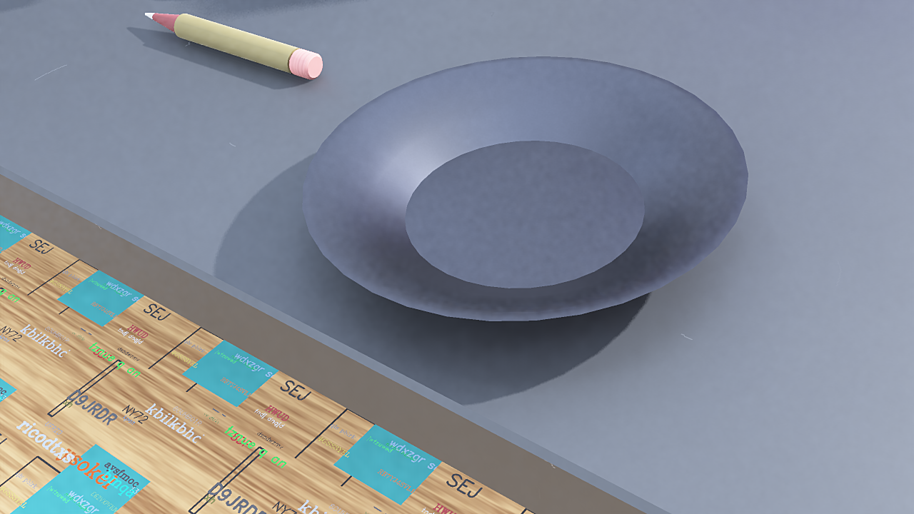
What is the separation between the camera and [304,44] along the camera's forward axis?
1.546ft

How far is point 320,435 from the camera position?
1.177 metres

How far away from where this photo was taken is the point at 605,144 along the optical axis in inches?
15.17

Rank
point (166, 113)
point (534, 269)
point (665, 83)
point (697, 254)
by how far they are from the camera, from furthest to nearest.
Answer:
point (166, 113)
point (665, 83)
point (534, 269)
point (697, 254)

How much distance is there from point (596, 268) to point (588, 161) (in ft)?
0.182

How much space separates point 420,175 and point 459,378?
0.093m

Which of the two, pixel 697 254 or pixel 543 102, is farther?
pixel 543 102

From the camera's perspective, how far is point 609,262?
34.1cm

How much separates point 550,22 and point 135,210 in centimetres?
18.8

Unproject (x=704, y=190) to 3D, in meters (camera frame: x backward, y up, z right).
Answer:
(-0.347, 0.020, 0.077)

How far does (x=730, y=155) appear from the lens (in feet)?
1.153

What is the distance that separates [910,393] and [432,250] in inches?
5.71

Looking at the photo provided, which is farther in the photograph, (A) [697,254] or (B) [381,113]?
(B) [381,113]

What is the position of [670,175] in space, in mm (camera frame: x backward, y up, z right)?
(-363, 26, 69)

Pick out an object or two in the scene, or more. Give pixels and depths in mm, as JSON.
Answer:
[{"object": "pen", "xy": [243, 44], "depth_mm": 458}]

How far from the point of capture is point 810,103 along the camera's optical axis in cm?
40.4

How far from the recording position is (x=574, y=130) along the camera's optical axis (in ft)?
1.286

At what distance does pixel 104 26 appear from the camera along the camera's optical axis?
501 mm
